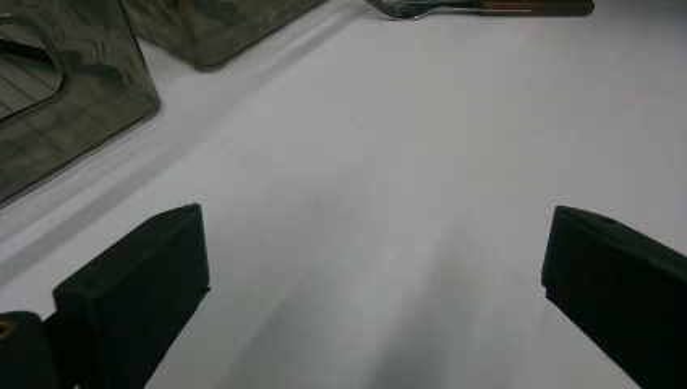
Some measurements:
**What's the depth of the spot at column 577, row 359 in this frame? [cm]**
The depth is 12.5 cm.

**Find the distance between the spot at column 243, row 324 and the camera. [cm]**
Around 12.2 cm.

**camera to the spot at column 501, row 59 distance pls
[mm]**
Around 236 mm.

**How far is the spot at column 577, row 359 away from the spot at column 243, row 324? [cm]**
I'd say 11.9 cm.

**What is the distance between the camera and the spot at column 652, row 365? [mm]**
Roughly 62 mm.

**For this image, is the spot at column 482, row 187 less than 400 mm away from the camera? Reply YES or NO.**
YES

